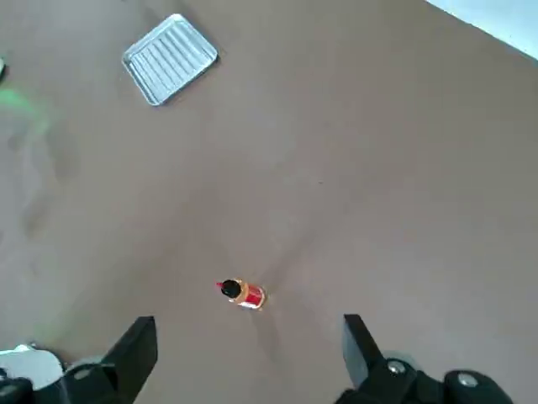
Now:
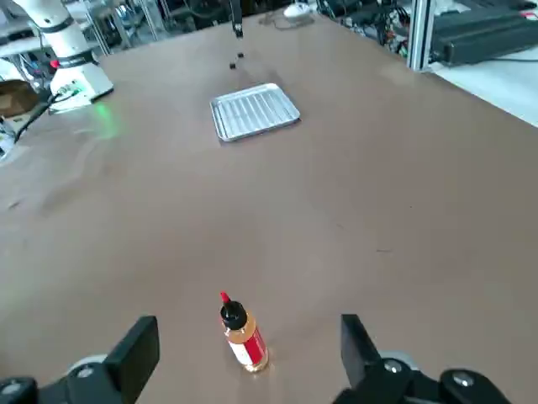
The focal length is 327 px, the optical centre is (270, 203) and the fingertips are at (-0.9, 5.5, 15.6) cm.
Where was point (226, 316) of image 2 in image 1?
[226, 293]
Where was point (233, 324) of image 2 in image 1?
[232, 295]
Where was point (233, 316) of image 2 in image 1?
[231, 291]
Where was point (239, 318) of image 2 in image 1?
[236, 290]
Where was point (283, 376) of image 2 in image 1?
[282, 304]
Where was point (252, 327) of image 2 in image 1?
[246, 288]
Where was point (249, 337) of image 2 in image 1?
[247, 295]
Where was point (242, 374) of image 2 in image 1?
[249, 312]
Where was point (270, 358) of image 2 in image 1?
[266, 293]
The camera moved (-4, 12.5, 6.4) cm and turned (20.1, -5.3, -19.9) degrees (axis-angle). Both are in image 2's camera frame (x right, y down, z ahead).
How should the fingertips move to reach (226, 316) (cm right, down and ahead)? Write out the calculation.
Match in image 1: (226, 293)
Lens distortion: small
With the camera's turn undone = (226, 293) rotated by (-20.1, 5.3, 19.9) degrees = (197, 411)
Parallax in y = 411 - 316 = 95 px
Pixels from centre = 411 - 203 = 208 px
Depth = (focal length * move down - pixels from centre * move ahead) / parallax = (327 * 12.5 - 208 * 6.4) / 95 = (4087.5 - 1331.2) / 95 = 2756.3 / 95 = 29.0 cm
Right of the camera = (x - centre x) * depth / focal length = (226 - 270) * 29.0 / 327 = -3.9 cm
Down from the camera = (y - centre y) * depth / focal length = (316 - 203) * 29.0 / 327 = 10.0 cm
From the fingertips = (right, down, depth) - fingertips = (-3.9, 10.0, 29.0) - (-0.9, 5.5, 15.6) = (-3.0, 4.5, 13.4) cm
Would the fingertips close on that exact spot? no
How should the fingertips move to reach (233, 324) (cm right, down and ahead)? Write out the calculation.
Match in image 1: (232, 295)
Lens distortion: small
With the camera's turn undone = (232, 295) rotated by (-20.1, 5.3, 19.9) degrees = (203, 416)
Parallax in y = 416 - 324 = 92 px
Pixels from centre = 416 - 203 = 213 px
Depth = (focal length * move down - pixels from centre * move ahead) / parallax = (327 * 12.5 - 213 * 6.4) / 92 = (4087.5 - 1363.2) / 92 = 2724.3 / 92 = 29.6 cm
Right of the camera = (x - centre x) * depth / focal length = (233 - 270) * 29.6 / 327 = -3.3 cm
Down from the camera = (y - centre y) * depth / focal length = (324 - 203) * 29.6 / 327 = 11.0 cm
From the fingertips = (right, down, depth) - fingertips = (-3.3, 11.0, 29.6) - (-0.9, 5.5, 15.6) = (-2.4, 5.5, 14.0) cm
Would the fingertips close on that exact spot? no
